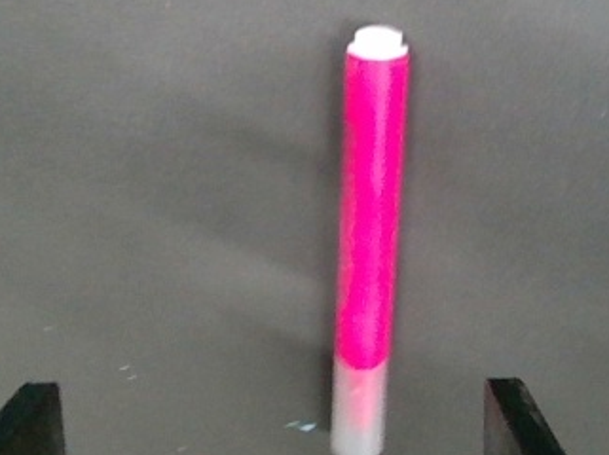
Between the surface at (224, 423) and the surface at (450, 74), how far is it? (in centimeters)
13.4 cm
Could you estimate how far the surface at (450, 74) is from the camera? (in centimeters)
18.8 cm
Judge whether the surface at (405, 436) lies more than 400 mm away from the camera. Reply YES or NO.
NO
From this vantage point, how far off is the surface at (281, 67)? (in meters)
0.193 m
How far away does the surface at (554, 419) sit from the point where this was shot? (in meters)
0.228 m
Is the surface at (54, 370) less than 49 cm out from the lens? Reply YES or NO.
YES
